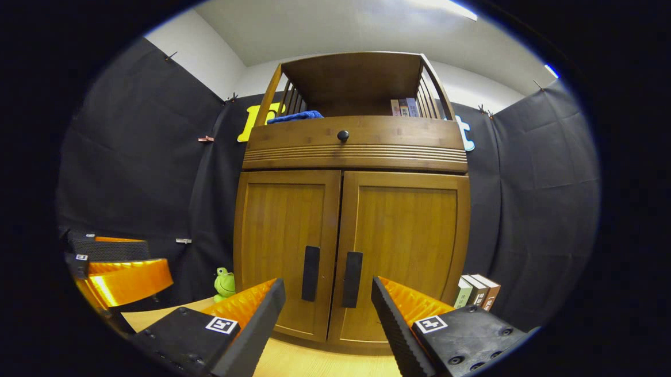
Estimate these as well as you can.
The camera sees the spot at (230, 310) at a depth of 7.6 cm.
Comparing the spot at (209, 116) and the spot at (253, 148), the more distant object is the spot at (209, 116).
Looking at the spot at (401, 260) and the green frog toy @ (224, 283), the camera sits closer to the spot at (401, 260).
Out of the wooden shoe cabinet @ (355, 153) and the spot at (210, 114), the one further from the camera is the spot at (210, 114).
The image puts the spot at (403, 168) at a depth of 36.4 cm.
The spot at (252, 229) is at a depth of 40.0 cm.
